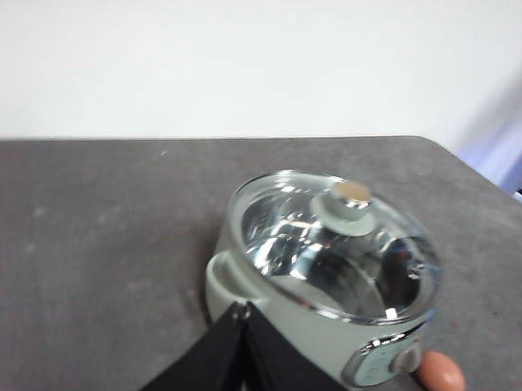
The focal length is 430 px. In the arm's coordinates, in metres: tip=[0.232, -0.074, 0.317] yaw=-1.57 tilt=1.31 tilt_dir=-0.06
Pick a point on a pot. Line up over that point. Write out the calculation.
Pot: pixel (311, 315)
Where the gripper would land: below the picture
Error right in the picture ≈ 0.096 m
Error up in the picture ≈ 0.168 m
Picture right, in the arm's axes = (cos(yaw), sin(yaw)) = (cos(-1.57), sin(-1.57)) = (0.001, -1.000)
Picture up, in the arm's axes = (-sin(yaw), cos(yaw)) = (1.000, 0.001)
Move = error right × picture right + error up × picture up = 0.096 × (0.001, -1.000) + 0.168 × (1.000, 0.001) = (0.168, -0.096) m
New position = tip + move = (0.232, -0.074) + (0.168, -0.096) = (0.400, -0.170) m
Length of the move = √(0.168² + (-0.096)²) = 0.193 m
Lined up already (within 0.02 m)? 0.193 ≥ 0.02, so no
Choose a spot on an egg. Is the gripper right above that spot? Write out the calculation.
Egg: pixel (441, 374)
Where the gripper would land: below the picture
Error right in the picture ≈ 0.286 m
Error up in the picture ≈ 0.209 m
Picture right, in the arm's axes = (cos(yaw), sin(yaw)) = (cos(-1.57), sin(-1.57)) = (0.001, -1.000)
Picture up, in the arm's axes = (-sin(yaw), cos(yaw)) = (1.000, 0.001)
Move = error right × picture right + error up × picture up = 0.286 × (0.001, -1.000) + 0.209 × (1.000, 0.001) = (0.209, -0.286) m
New position = tip + move = (0.232, -0.074) + (0.209, -0.286) = (0.441, -0.360) m
Length of the move = √(0.209² + (-0.286)²) = 0.354 m
Lined up (within 0.02 m)? 0.354 ≥ 0.02, so no
